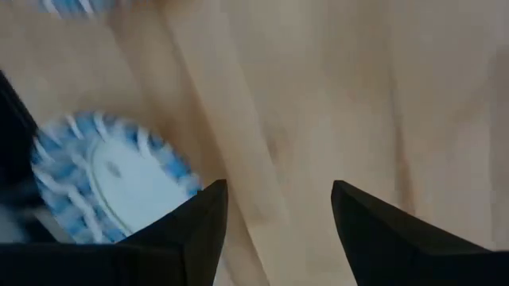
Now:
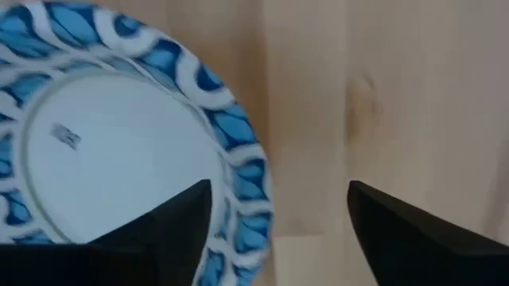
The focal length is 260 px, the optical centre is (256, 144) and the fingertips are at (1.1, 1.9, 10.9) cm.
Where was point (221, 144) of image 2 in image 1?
[171, 178]
